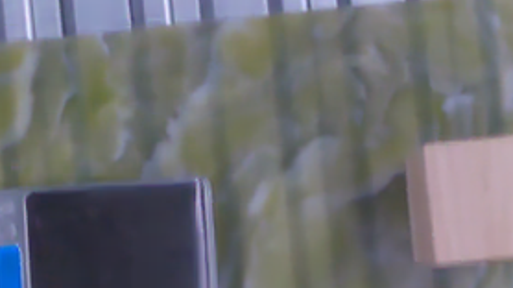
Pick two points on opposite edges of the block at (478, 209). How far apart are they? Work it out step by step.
Actual span ≈ 6.1 cm
Opposite edges: (472, 140), (484, 262)
Span in pixels = sqrt((484 - 472)^2 + (262 - 140)^2) = 123 px
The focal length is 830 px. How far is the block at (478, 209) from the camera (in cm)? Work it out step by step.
Distance = focal length * actual span / span in pixels = 830 * 6.1 / 123 = 41.2 cm
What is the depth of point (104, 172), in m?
0.467
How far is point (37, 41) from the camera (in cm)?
46.8
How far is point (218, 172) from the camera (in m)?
0.469
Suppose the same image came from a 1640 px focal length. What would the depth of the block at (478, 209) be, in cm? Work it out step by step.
Distance = focal length * actual span / span in pixels = 1640 * 6.1 / 123 = 81.3 cm
